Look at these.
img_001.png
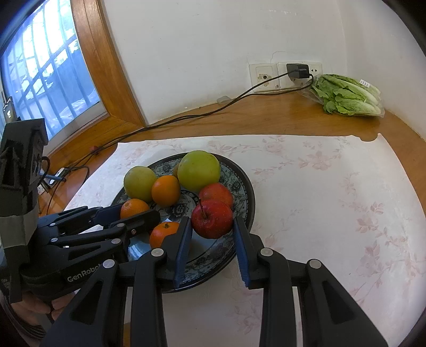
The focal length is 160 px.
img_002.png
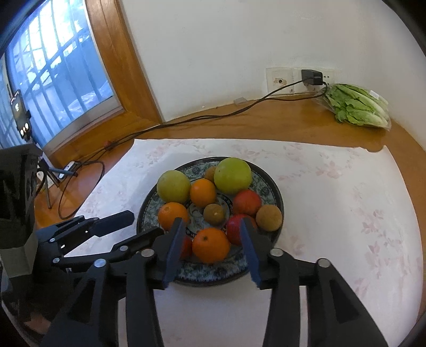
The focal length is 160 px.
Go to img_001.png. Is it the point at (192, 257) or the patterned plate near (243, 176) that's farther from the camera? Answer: The patterned plate near (243, 176).
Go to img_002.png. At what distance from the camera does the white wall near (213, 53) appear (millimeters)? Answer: 343 mm.
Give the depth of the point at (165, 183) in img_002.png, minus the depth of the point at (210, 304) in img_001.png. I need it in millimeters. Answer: 87 mm.
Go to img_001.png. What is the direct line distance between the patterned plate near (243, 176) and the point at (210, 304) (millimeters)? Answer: 124 mm.
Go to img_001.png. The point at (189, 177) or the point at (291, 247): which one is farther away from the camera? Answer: The point at (189, 177).
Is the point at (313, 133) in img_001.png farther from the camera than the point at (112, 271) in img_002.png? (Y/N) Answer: Y.
